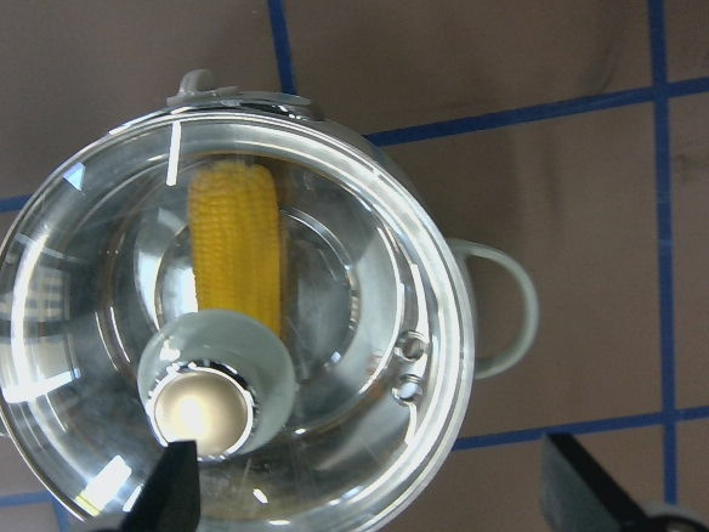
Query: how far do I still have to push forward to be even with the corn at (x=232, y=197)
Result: roughly 5.4 in
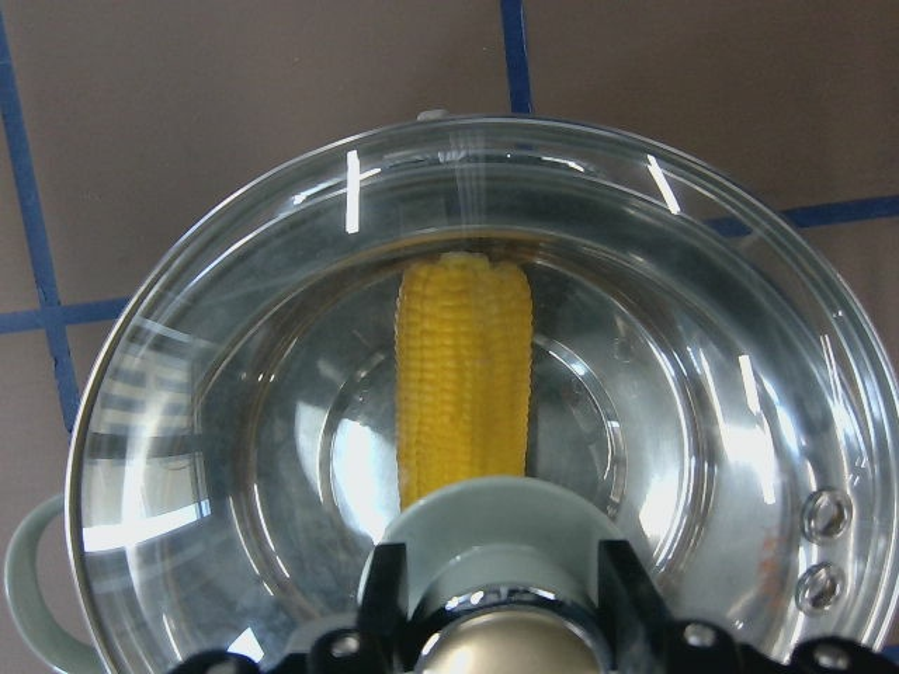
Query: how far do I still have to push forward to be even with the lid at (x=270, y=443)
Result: roughly 4.2 in
